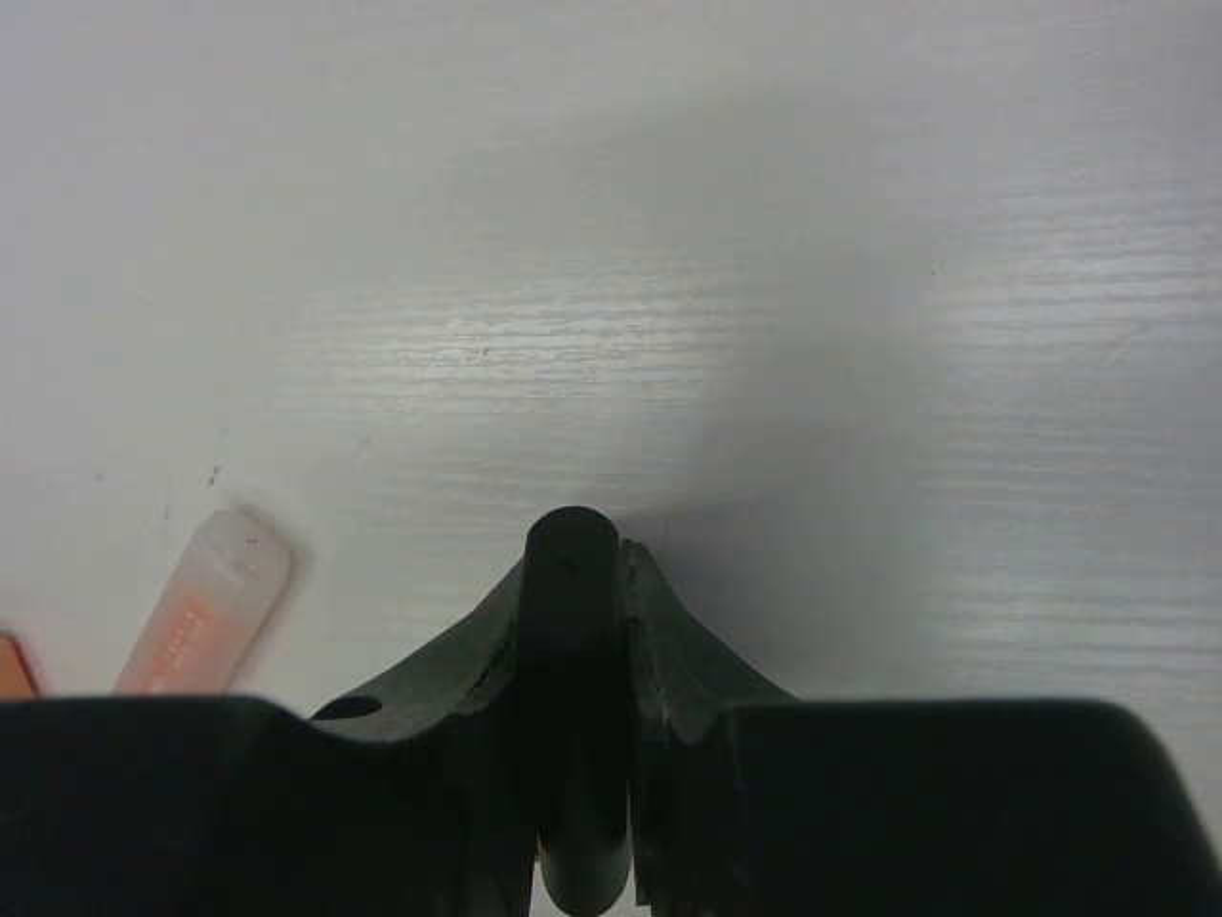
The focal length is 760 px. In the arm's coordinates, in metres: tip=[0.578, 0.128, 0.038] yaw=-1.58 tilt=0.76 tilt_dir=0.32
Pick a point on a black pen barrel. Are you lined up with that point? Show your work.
Black pen barrel: pixel (569, 633)
Where the gripper would land if it went straight down: (592, 556)
Gap right in the image: about 0.015 m (measured in the arm's xy plane; from this camera angle, the point appears left of the landing spot)
Gap up in the image: about 0.006 m (measured in the arm's xy plane; from this camera angle, the point appears below the landing spot)
Image right, in the arm's axes = (cos(yaw), sin(yaw)) = (cos(-1.58), sin(-1.58)) = (-0.009, -1.000)
Image up, in the arm's axes = (-sin(yaw), cos(yaw)) = (1.000, -0.009)
Move = gap right * image right + gap up * image up = 0.015 * (-0.009, -1.000) + 0.006 * (1.000, -0.009) = (0.006, -0.015) m
Target = tip + move = (0.578, 0.128) + (0.006, -0.015) = (0.584, 0.113) m
Distance to move = sqrt(0.006^2 + (-0.015)^2) = 0.016 m
Lined up (within 0.02 m)? 0.016 < 0.02, so yes
